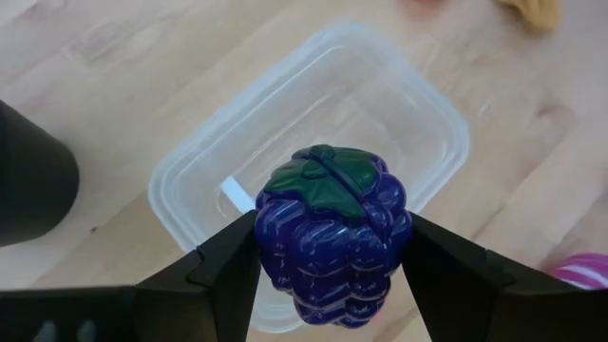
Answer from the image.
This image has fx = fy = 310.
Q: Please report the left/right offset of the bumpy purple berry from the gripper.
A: Left by 0.4 cm.
